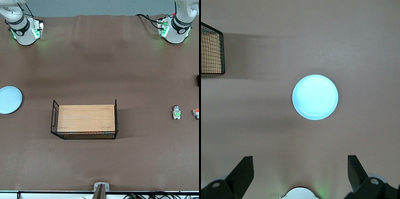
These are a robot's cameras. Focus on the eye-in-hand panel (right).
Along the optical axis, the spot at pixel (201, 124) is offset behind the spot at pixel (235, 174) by 58 centimetres.
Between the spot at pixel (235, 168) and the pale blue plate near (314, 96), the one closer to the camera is the spot at pixel (235, 168).
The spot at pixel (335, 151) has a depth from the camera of 69 centimetres.
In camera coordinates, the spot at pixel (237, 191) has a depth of 12 centimetres.
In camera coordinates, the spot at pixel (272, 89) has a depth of 66 centimetres.
